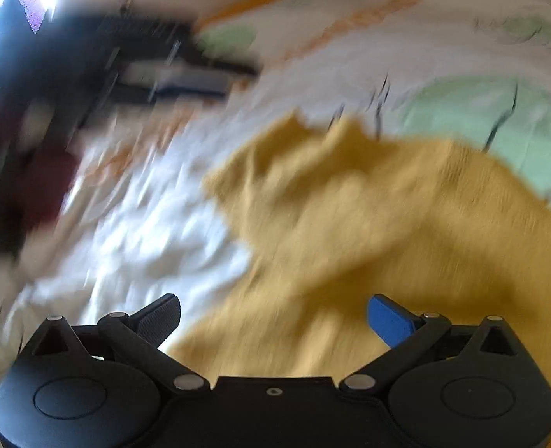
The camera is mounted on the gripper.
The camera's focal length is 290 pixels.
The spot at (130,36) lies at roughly 10.6 cm from the camera.
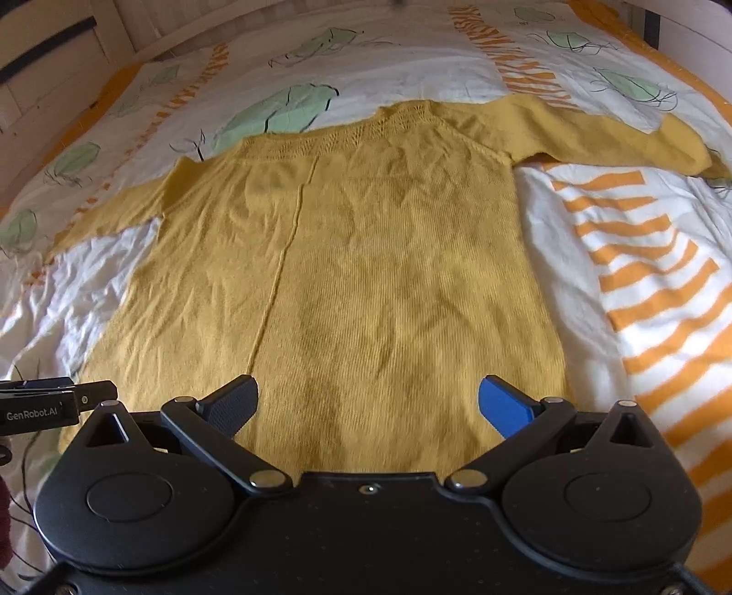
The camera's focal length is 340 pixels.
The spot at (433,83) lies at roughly 43.8 cm from the camera.
